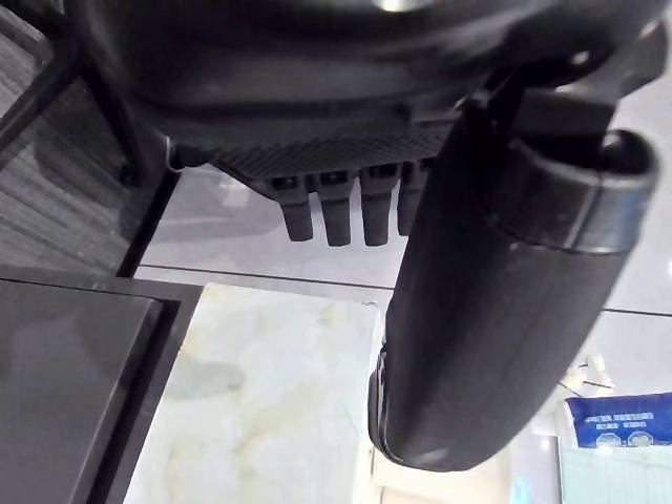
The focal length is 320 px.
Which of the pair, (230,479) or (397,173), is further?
(230,479)

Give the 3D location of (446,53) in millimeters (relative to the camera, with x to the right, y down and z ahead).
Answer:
(12, -28, 41)

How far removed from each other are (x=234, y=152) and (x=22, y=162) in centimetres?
85.5

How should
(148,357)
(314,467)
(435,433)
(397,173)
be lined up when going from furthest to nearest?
(148,357)
(314,467)
(397,173)
(435,433)

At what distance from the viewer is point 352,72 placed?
1.71 inches

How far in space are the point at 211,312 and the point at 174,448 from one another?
0.096 m

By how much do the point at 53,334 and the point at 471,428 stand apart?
33.5 cm

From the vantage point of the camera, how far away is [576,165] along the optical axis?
0.042 m

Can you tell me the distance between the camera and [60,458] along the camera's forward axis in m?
0.215

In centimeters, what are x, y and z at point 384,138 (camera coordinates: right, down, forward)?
(0.8, -3.0, 7.6)

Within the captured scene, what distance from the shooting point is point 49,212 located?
678 mm

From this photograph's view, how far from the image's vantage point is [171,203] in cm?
94.1

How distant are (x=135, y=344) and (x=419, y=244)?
0.274 m

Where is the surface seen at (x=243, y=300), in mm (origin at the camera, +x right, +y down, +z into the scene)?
(-90, 30, 258)

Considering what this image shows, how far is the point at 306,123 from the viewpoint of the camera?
53 mm

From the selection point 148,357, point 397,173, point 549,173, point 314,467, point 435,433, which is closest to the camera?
point 549,173

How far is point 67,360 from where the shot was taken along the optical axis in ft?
0.812

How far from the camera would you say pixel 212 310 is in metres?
0.257

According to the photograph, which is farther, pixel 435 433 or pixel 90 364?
pixel 90 364

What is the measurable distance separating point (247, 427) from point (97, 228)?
0.814 meters

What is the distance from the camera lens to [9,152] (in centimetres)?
59.8

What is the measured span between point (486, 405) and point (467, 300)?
0.026m
